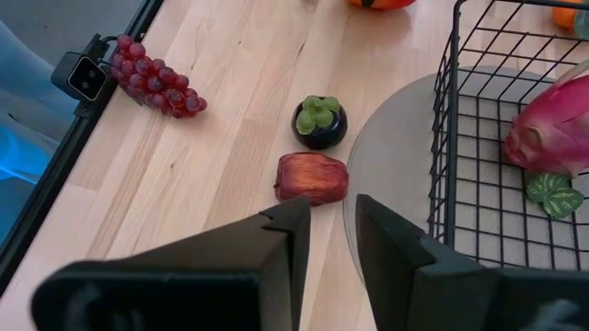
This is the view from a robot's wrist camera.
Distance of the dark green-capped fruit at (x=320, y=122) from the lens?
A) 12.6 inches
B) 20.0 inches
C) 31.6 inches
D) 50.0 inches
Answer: A)
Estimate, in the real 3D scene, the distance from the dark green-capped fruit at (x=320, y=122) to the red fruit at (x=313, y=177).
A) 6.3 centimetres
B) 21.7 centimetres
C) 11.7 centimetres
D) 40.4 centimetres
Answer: A)
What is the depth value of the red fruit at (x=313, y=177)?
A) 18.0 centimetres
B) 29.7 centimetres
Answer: B)
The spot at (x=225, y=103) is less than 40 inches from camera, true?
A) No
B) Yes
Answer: B)
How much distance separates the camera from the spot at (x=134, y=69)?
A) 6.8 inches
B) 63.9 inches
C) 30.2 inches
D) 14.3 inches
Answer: D)
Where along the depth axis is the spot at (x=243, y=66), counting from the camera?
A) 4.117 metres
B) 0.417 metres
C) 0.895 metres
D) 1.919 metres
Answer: B)
